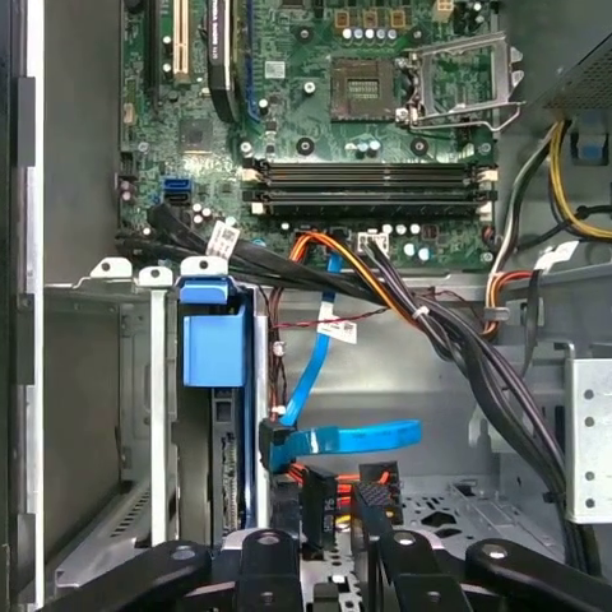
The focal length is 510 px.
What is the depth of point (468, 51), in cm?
32.9
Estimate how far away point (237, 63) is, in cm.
27.2
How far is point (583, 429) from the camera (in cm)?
18.5
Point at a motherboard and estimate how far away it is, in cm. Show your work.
Location: (282, 117)
Edges: (122, 124), (494, 136)
Span in the image = √((494 - 122)² + (136 - 124)²) = 372 px
Real span ≈ 24.4 cm
Depth = focal length · real span / span in the image = 510 · 24.4 / 372 = 33.5 cm
